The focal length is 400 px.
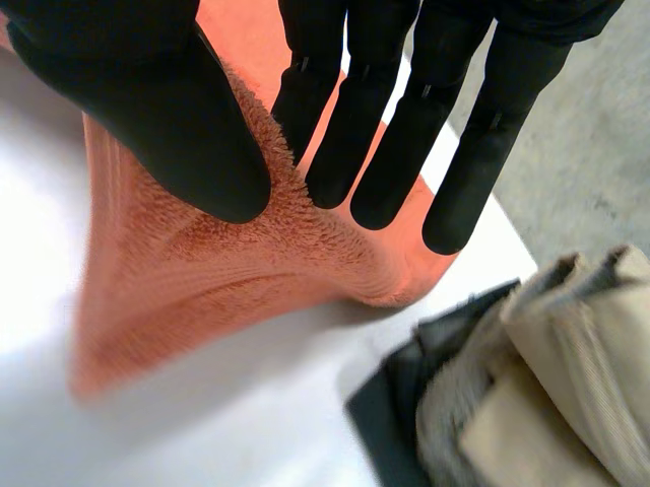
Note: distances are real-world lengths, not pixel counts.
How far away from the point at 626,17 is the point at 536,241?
279 millimetres

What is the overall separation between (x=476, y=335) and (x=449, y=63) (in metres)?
0.197

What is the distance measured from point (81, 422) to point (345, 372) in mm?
142

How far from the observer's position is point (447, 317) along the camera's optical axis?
31.7 cm

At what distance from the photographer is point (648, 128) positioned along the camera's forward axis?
45.1 centimetres

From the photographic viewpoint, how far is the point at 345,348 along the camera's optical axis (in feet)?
0.846

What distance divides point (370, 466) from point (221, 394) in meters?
0.096

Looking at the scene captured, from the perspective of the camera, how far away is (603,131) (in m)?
0.479

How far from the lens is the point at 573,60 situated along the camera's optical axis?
0.487 meters

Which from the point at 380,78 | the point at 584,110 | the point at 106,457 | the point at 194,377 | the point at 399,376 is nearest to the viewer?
the point at 380,78

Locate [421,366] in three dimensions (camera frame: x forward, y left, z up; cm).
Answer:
(23.5, -5.9, -7.5)

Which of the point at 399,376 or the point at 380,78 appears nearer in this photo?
the point at 380,78

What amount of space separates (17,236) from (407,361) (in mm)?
210

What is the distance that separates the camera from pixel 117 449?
0.535ft

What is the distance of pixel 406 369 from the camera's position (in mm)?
239

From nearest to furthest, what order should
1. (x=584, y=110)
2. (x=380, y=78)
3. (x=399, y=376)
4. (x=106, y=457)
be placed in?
1. (x=380, y=78)
2. (x=106, y=457)
3. (x=399, y=376)
4. (x=584, y=110)

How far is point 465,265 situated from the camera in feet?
1.343

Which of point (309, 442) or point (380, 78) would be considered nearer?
point (380, 78)

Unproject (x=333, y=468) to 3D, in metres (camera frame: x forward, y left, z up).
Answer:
(0.213, -0.007, -0.122)

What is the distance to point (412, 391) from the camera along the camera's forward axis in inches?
9.13

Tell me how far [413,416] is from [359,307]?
0.081 metres

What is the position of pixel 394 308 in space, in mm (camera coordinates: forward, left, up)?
(306, -56, -53)
